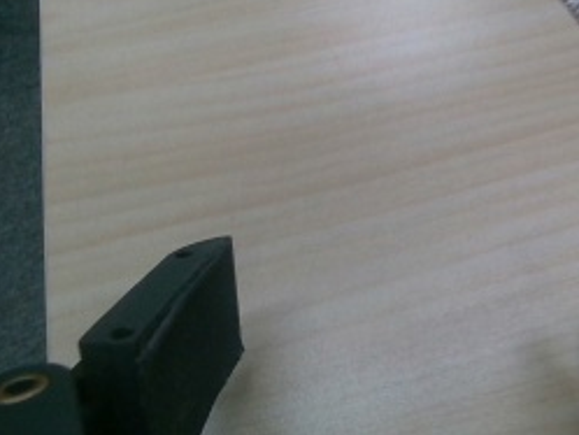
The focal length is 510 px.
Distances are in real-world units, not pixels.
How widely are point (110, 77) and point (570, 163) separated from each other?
138mm

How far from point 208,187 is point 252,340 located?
0.045 meters

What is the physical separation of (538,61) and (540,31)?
1.4cm

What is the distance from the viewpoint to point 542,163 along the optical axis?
0.130 metres

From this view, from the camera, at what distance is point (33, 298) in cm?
93.5

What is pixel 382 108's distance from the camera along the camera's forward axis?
0.146 metres

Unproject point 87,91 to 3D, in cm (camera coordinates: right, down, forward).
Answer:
(-5.9, -3.7, 16.2)

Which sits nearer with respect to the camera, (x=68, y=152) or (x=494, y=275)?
(x=494, y=275)

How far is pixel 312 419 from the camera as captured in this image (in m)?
0.104

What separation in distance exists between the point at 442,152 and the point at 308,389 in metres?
0.073

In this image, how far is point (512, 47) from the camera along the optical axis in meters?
0.154

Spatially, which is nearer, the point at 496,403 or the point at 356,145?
the point at 496,403

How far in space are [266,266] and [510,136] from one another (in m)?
0.077

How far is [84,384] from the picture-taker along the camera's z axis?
67mm

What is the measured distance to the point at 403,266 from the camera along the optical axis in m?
0.120

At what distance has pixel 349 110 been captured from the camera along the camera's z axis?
147mm

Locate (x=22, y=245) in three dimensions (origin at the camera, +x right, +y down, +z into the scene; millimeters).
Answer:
(-476, 52, 993)

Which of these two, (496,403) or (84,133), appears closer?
(496,403)

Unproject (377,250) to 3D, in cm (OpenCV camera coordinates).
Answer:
(2.2, 0.8, 12.3)

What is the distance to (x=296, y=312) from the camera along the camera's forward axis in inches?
4.62

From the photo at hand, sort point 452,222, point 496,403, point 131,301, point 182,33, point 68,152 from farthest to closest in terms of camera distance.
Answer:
point 182,33, point 68,152, point 452,222, point 496,403, point 131,301

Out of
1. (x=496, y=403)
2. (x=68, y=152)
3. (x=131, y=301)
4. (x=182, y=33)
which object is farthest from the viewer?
(x=182, y=33)

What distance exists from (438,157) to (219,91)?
6.8cm
